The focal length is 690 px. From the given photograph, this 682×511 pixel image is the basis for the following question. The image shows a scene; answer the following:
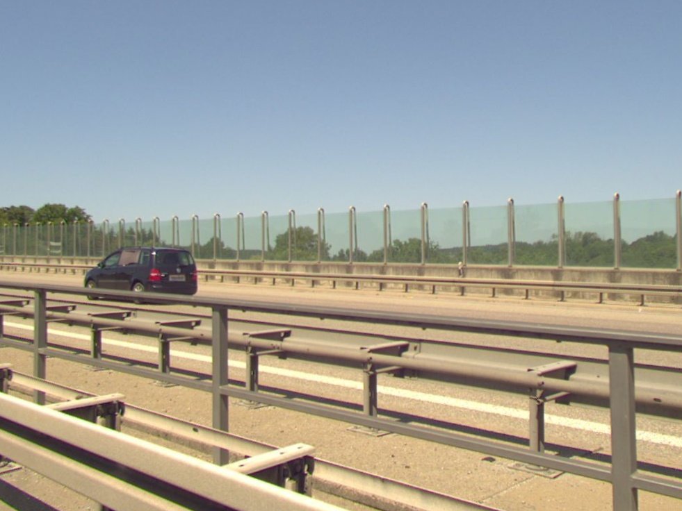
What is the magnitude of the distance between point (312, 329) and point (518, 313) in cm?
787

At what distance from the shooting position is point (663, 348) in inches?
447

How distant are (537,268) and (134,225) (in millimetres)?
27061

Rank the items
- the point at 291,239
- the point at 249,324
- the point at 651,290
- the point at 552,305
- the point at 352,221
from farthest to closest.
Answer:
the point at 291,239
the point at 352,221
the point at 552,305
the point at 651,290
the point at 249,324

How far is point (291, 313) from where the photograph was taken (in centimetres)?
1789

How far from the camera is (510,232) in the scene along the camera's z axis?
1013 inches

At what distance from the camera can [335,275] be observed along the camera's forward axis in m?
29.9

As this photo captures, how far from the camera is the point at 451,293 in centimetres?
2730

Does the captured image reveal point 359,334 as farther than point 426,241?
No

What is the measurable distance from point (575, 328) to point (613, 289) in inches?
317

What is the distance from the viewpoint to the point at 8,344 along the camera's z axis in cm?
968

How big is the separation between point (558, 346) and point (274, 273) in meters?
22.4

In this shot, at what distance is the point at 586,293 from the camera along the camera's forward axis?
77.5 feet

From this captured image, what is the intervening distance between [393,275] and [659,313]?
458 inches

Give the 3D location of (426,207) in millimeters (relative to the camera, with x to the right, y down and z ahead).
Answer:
(3568, -1936, 28658)

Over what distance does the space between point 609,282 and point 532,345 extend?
13.0m

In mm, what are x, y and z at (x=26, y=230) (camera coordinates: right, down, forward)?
(-24393, -1869, 54278)

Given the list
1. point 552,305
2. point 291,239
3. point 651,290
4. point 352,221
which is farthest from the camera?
point 291,239

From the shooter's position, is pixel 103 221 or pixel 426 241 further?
pixel 103 221

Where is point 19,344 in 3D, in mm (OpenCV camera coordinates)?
(-4491, 1202, 9851)

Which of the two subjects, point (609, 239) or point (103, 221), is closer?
point (609, 239)

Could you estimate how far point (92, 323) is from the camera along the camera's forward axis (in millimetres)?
7641

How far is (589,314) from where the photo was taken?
1941 cm
